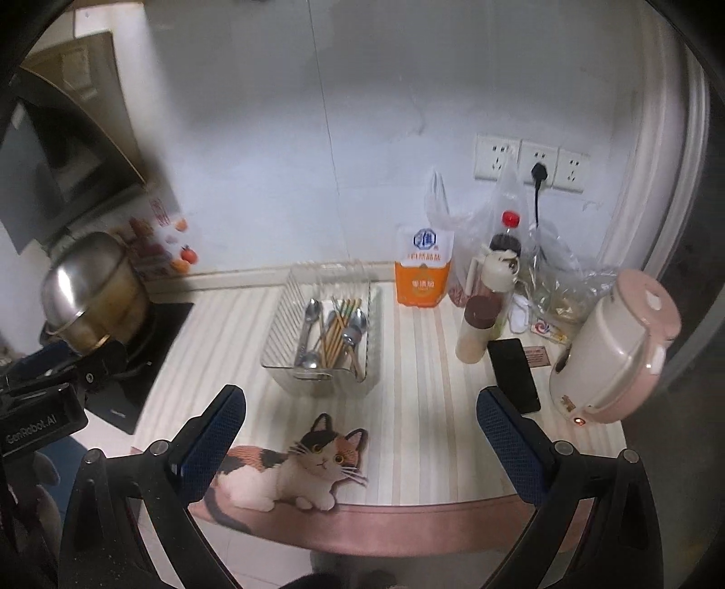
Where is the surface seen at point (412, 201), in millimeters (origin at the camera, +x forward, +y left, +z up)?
(519, -102, 208)

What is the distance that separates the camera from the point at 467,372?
0.472 m

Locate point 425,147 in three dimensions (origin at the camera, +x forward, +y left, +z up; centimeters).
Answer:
(43.3, -11.6, 28.7)

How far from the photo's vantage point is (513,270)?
39.7cm

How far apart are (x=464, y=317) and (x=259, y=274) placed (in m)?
0.502

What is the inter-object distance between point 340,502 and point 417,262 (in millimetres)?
440

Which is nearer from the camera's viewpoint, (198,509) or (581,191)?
(198,509)

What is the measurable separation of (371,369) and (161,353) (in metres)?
0.520

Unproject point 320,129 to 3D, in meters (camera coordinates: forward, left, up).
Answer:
(0.423, 0.073, 0.316)

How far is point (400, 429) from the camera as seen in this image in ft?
1.357

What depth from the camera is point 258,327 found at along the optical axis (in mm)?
601

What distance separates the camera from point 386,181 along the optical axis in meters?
0.493

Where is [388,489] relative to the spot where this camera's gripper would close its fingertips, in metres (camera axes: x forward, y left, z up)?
(0.217, -0.039, -0.231)

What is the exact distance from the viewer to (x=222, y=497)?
0.336 metres

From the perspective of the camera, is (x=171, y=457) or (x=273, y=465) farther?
(x=273, y=465)

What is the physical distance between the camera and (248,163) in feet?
1.554

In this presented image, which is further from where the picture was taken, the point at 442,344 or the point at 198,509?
the point at 442,344

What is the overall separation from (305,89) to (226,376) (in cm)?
56.6

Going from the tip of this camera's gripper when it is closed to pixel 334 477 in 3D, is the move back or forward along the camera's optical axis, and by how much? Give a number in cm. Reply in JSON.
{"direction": "forward", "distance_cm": 23.6}

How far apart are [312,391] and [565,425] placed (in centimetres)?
45.3

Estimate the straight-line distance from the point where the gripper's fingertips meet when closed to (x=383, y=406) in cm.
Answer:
34.5

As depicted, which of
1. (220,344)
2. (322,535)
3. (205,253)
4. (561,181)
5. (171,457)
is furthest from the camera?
(205,253)

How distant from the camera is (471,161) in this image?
439 mm

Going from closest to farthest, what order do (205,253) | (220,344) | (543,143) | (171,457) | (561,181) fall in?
(171,457) → (543,143) → (561,181) → (220,344) → (205,253)

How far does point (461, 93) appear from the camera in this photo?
0.345 meters

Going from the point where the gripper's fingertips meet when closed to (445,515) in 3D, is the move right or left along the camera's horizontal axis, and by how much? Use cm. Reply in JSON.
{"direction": "right", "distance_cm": 12.0}

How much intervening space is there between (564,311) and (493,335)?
0.158 metres
